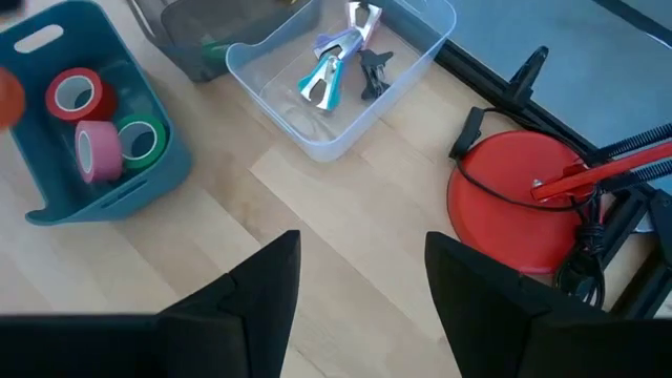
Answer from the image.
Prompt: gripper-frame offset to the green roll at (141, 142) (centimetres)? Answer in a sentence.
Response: Go 22.7 cm left, 3.0 cm down and 27.6 cm forward.

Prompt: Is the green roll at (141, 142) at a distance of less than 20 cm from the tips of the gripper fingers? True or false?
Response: false

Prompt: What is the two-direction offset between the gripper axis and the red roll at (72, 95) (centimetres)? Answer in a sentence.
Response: Jog 30.2 cm left and 2.0 cm up.

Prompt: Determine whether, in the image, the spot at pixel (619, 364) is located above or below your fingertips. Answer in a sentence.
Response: In the image, the spot at pixel (619, 364) is below the fingertips.

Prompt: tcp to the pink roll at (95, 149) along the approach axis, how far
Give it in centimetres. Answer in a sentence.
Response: I'd say 21.9 cm.

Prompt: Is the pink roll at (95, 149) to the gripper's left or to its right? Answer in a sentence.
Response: I'm going with left.

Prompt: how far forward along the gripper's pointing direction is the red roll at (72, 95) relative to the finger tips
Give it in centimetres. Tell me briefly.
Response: Roughly 29.2 cm.

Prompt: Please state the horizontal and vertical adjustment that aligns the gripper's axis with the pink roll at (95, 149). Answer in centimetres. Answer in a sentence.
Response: Aligning the claw with the pink roll at (95, 149) in the gripper's own frame takes 24.0 cm left and 2.3 cm down.

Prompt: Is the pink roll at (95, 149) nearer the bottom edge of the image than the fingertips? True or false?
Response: False.

